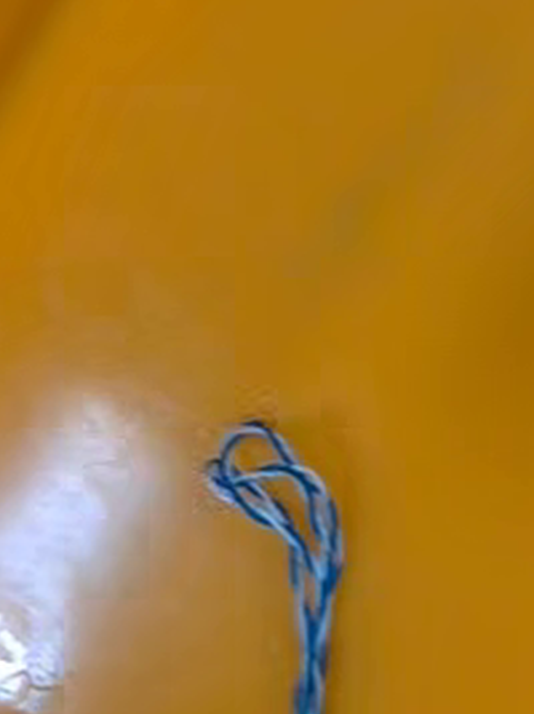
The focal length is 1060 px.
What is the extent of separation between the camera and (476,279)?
0.609ft

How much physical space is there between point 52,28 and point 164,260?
43 mm

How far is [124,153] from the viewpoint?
0.625ft

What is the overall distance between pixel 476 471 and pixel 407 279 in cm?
3.8

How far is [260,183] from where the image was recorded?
0.616 ft

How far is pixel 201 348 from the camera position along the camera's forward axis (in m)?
0.195

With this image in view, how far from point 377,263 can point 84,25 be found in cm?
6.5

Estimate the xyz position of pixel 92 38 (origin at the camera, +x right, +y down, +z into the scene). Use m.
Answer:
(-0.030, -0.054, 0.188)

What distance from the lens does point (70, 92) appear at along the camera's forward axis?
0.190 meters

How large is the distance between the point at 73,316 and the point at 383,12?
3.02 inches

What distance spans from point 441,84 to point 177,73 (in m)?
0.045

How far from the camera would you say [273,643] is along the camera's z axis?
0.204 m

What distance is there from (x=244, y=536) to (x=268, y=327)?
0.133 ft

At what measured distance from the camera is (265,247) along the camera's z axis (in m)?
0.190

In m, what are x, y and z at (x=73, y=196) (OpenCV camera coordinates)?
(-0.034, -0.028, 0.193)

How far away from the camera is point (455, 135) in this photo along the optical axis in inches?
7.14

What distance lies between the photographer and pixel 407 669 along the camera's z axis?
0.201 metres

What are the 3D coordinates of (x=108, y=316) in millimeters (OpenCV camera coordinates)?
(-29, -7, 197)
